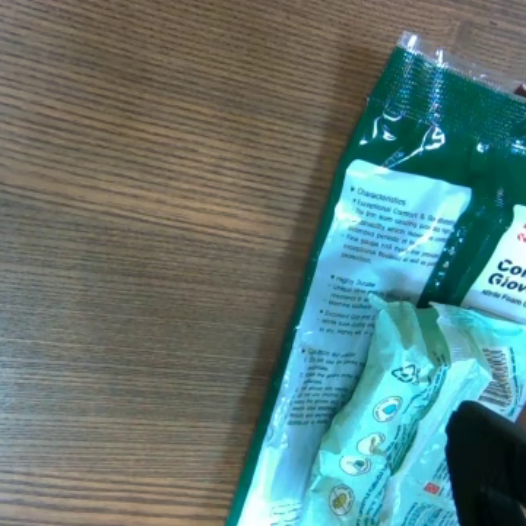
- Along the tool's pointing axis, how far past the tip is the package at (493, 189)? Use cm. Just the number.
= 10.8
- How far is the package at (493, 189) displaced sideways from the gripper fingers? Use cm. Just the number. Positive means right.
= +11.5
